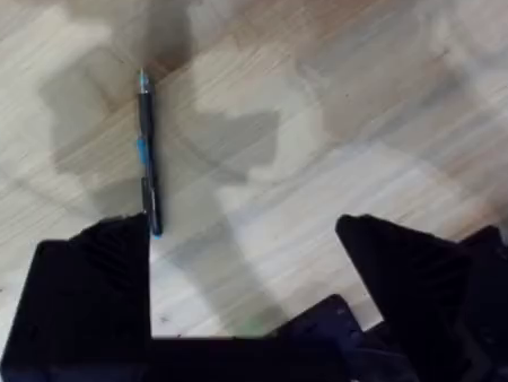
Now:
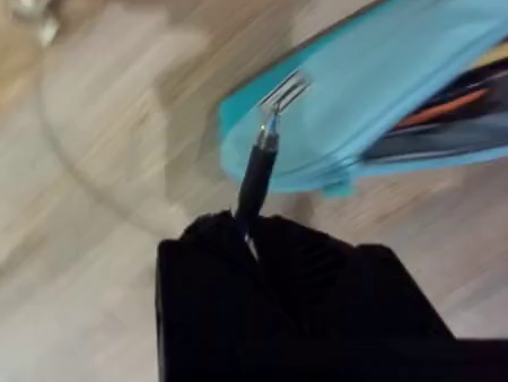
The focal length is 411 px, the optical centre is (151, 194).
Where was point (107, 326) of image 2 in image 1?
[23, 142]
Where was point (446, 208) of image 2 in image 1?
[379, 27]
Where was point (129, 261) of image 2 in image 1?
[55, 58]
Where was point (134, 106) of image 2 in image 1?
out of view
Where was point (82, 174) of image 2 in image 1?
out of view
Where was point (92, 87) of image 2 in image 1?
out of view
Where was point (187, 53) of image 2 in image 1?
out of view
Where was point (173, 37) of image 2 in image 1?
out of view
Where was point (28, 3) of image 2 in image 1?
out of view
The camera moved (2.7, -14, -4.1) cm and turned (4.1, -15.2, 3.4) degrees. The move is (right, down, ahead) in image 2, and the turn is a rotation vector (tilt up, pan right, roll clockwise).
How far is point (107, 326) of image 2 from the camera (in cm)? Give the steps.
In image 1: (23, 142)
Lens distortion: small
Without the rotation = (23, 142) rotated by (-4.1, 15.2, -3.4) degrees = (134, 178)
Disparity in y = 178 − 326 = -148 px
Pixels from centre = 178 − 194 = -16 px
Depth = (focal length × move down − pixels from centre × move ahead) / disparity = (411 × (-14) − (-16) × (-4.1)) / (-148) = (-5754 − 65.6) / (-148) = -5819.6 / (-148) = 39.3 cm
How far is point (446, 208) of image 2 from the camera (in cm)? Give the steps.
In image 1: (379, 27)
Lens distortion: small
Without the rotation = (379, 27) rotated by (-4.1, 15.2, -3.4) degrees = (527, 11)
Disparity in y = 11 − 208 = -197 px
Pixels from centre = 11 − 194 = -183 px
Depth = (focal length × move down − pixels from centre × move ahead) / disparity = (411 × (-14) − (-183) × (-4.1)) / (-197) = (-5754 − 750.3) / (-197) = -6504.3 / (-197) = 33.0 cm
